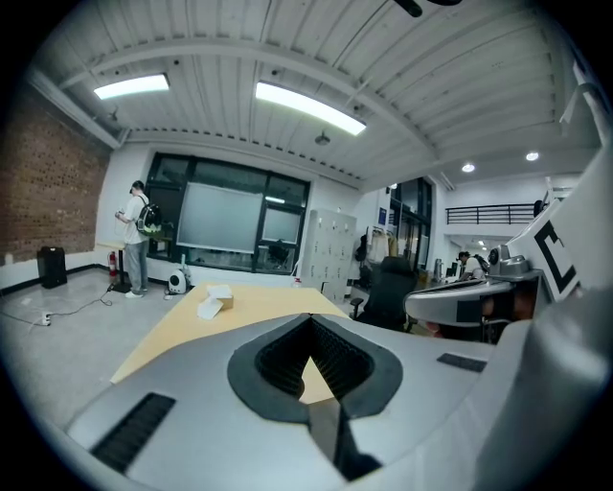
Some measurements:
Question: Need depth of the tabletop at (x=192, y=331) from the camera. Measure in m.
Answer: 0.429 m

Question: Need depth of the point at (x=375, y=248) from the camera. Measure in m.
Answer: 3.350 m

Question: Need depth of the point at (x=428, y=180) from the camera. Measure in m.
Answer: 4.988 m

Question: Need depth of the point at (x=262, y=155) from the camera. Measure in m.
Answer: 2.355 m

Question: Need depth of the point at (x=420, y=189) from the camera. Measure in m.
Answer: 4.935 m

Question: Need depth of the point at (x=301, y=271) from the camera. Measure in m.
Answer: 2.754 m

